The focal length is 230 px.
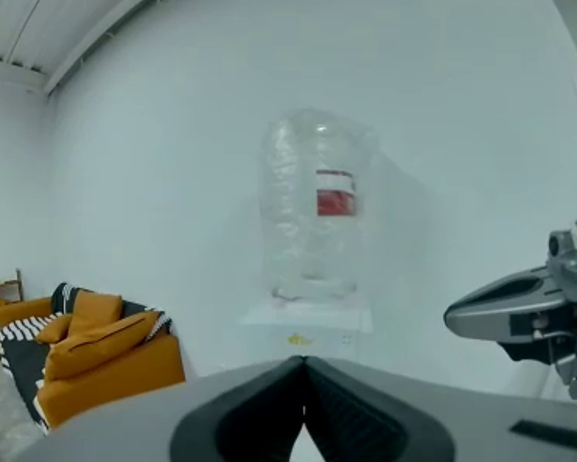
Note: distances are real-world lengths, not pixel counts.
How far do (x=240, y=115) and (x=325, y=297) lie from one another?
78.9 cm

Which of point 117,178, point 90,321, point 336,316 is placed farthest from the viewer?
point 117,178

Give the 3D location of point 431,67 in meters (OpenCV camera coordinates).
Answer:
(0.480, -0.563, 0.628)

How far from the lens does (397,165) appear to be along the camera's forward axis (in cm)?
69.2

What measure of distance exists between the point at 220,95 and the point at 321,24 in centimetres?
52.3

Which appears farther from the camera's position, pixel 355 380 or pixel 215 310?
pixel 215 310

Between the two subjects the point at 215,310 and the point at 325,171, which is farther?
the point at 215,310

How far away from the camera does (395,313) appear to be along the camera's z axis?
698 mm

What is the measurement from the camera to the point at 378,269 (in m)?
0.717

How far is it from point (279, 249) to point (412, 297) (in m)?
0.478

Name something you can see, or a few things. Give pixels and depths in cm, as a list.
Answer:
- dispenser (304,329): 46.6 cm

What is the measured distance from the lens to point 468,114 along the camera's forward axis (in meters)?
0.595

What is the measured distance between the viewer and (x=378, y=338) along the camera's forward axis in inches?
28.17

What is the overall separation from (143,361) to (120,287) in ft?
1.958

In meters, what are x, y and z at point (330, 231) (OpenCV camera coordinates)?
(0.092, 0.000, 0.508)

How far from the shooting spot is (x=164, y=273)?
1091 mm

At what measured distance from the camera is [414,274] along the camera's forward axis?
0.677 meters

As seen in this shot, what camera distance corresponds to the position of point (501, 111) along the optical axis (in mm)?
549
